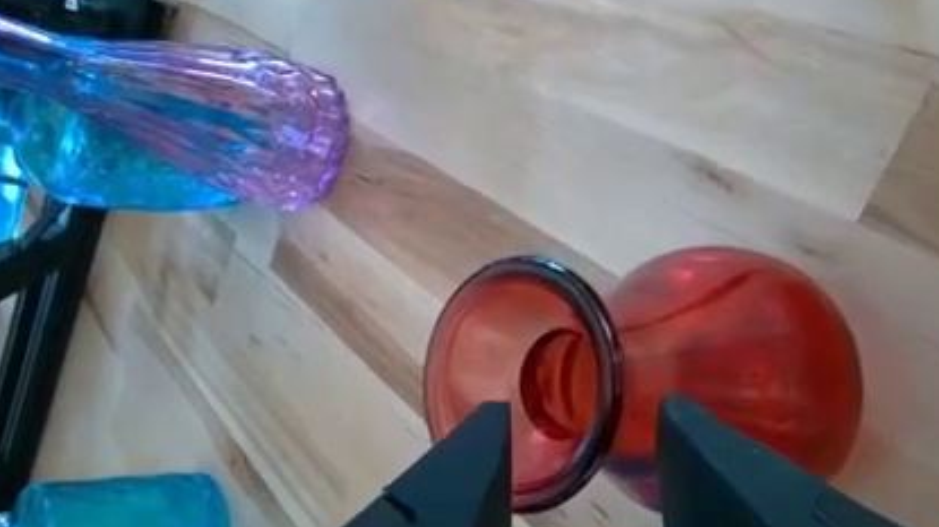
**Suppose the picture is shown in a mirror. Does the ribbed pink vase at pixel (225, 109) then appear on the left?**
No.

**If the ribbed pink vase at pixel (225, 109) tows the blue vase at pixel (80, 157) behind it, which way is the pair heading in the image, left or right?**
Right.

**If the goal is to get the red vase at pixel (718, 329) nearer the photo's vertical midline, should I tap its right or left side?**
Right.

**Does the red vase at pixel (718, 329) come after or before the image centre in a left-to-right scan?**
After.

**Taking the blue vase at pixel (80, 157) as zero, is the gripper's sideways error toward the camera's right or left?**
Right.

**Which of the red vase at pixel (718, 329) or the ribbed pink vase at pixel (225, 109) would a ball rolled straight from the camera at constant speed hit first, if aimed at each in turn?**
The red vase.

